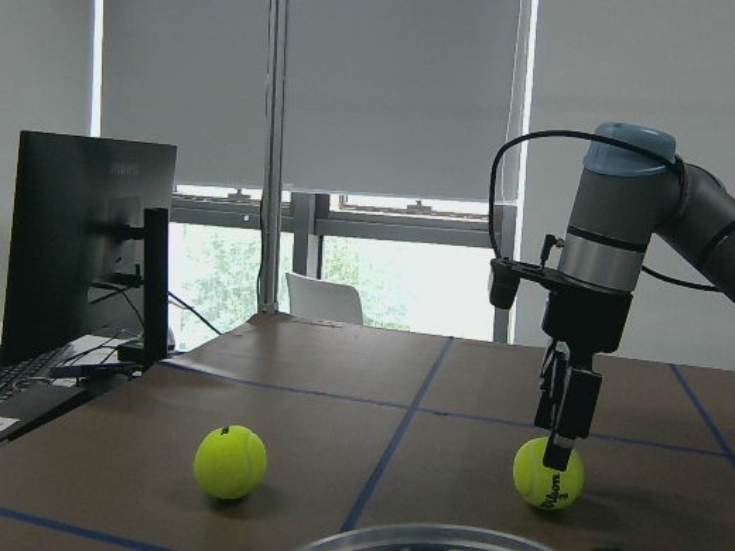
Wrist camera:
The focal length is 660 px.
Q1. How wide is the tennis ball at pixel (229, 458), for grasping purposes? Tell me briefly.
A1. I'd estimate 6.8 centimeters.

